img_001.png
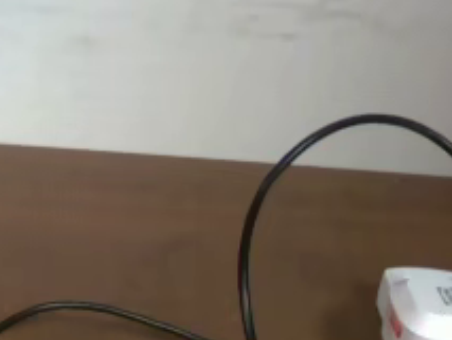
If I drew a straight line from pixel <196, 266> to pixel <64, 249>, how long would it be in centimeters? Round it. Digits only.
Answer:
9
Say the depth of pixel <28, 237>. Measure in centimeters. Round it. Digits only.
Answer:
47
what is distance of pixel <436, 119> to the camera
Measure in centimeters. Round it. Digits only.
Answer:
63
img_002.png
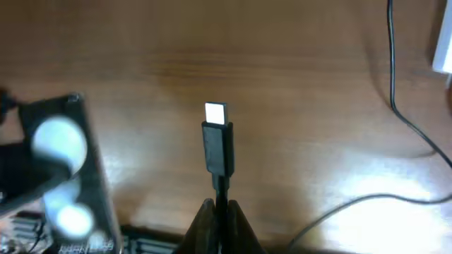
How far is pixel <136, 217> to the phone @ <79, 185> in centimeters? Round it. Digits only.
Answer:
30
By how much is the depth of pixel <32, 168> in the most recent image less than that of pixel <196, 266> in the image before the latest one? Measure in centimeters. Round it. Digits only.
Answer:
26
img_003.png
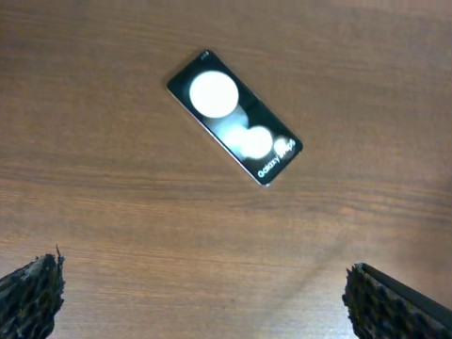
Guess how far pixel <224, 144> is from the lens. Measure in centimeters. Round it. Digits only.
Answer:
35
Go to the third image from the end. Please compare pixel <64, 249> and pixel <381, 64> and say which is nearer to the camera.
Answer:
pixel <64, 249>
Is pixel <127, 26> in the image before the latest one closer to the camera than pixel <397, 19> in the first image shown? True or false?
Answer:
True.
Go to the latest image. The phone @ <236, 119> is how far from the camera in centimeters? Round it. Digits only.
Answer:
35
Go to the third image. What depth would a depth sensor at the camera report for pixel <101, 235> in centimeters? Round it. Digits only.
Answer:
32
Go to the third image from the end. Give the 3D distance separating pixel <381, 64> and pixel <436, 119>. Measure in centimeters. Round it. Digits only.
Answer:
7
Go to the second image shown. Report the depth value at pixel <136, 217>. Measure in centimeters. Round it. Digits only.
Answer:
48
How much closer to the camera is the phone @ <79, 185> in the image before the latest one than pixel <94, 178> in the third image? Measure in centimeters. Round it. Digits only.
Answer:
11
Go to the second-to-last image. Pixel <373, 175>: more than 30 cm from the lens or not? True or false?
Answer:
True.
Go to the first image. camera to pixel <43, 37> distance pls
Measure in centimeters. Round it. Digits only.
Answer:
58
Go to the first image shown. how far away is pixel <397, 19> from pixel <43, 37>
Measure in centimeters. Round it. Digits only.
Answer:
29
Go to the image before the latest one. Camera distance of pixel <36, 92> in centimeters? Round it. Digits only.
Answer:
46
